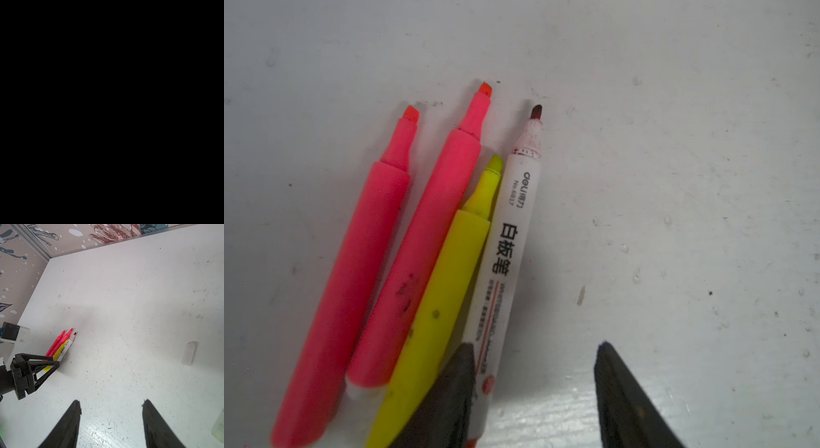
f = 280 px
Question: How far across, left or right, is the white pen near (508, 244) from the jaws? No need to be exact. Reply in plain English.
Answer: Just about 1 centimeter left.

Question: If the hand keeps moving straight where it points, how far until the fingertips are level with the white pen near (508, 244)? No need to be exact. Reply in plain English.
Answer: About 3 centimeters, forward only.

